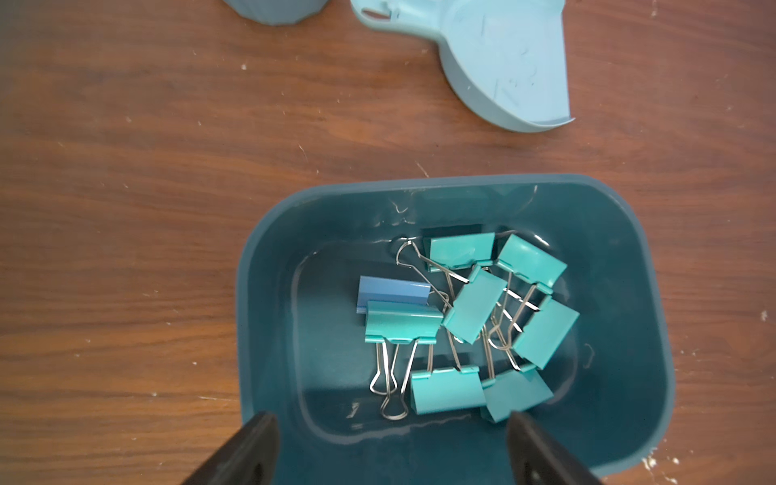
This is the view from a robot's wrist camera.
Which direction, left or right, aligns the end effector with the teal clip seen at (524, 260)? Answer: right
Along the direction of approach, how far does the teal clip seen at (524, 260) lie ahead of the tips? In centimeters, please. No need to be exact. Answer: 13
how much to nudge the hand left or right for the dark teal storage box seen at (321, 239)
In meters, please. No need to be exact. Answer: 0.05 left
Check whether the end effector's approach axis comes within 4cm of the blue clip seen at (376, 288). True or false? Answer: True
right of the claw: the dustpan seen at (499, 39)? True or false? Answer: True
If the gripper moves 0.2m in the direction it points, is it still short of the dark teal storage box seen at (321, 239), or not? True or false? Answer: False
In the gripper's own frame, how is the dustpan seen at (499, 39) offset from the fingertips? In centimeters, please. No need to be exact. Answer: 10 right, then 14 up, then 24 forward
